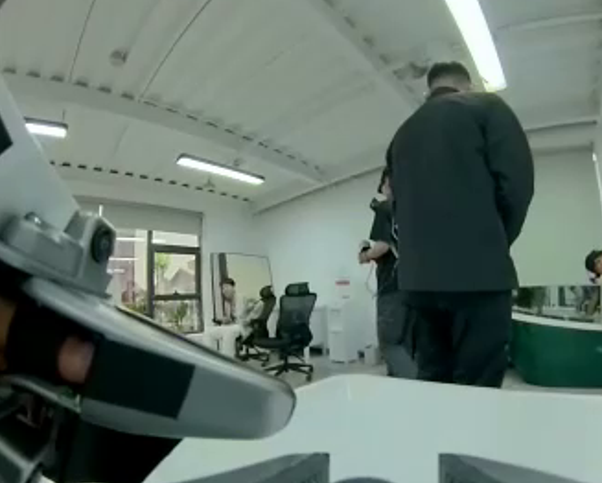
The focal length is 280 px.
Quick one: the spot at [352, 268] or the spot at [562, 246], which is farther out from the camera?
Answer: the spot at [352, 268]
Need depth of the spot at [523, 288] from the camera. Report lengths in feet.
Answer: approximately 7.9 feet
Work out how far the spot at [488, 408] is from the camera's viewpoint. Report lengths in feet.
Answer: approximately 1.4 feet
